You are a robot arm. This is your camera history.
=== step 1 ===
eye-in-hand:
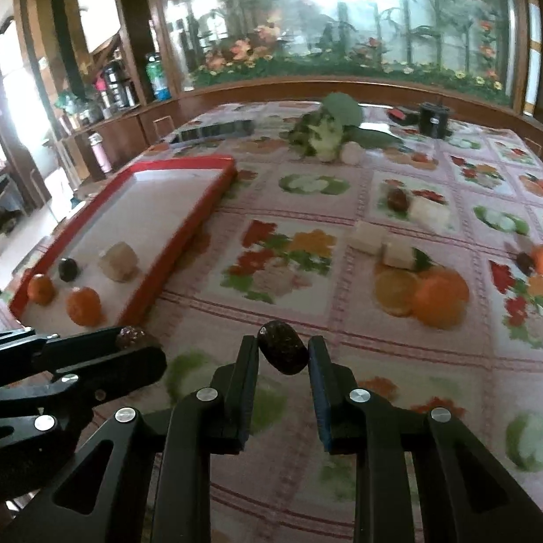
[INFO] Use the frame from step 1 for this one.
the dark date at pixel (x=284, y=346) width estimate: 19 mm
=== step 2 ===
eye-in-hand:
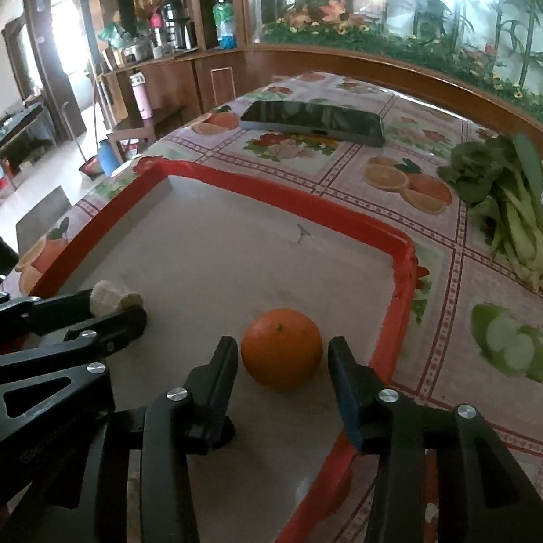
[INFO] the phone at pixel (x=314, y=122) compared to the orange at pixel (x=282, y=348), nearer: The orange
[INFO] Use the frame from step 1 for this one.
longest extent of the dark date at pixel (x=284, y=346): 28 mm
